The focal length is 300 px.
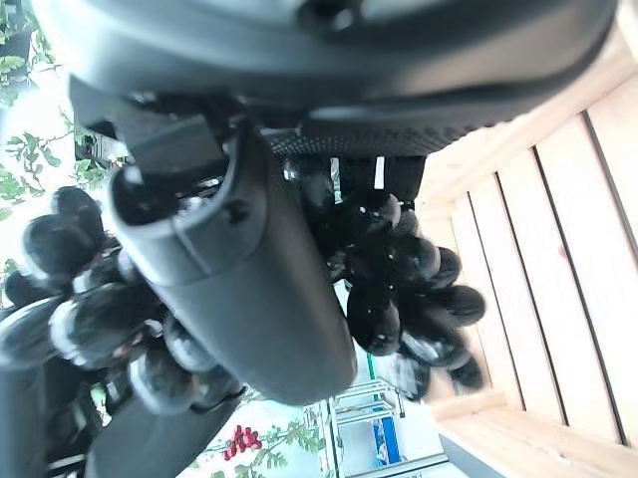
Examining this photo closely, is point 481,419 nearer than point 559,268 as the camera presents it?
No

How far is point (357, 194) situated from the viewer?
0.111 m

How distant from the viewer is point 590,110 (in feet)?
0.903

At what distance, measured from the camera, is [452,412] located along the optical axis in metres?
0.475

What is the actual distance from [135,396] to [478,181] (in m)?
0.453

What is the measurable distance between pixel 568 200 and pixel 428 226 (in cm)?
24.1

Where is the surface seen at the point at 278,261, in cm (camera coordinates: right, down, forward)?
(-0.8, 0.3, 6.5)

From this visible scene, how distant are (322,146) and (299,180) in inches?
1.29

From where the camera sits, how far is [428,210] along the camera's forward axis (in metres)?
0.513

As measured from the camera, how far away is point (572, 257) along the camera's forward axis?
1.041 ft

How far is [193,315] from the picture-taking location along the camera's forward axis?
0.218 ft

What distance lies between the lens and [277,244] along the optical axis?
6.4 cm

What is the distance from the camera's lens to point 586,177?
0.956 feet

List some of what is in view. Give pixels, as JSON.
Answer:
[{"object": "slats", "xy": [543, 289]}, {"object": "grapes", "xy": [399, 289]}]

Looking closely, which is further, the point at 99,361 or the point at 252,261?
the point at 99,361

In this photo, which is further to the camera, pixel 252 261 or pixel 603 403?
pixel 603 403

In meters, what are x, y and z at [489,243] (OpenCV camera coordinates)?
(0.253, -0.003, 0.438)

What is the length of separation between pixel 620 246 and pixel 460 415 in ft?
1.114
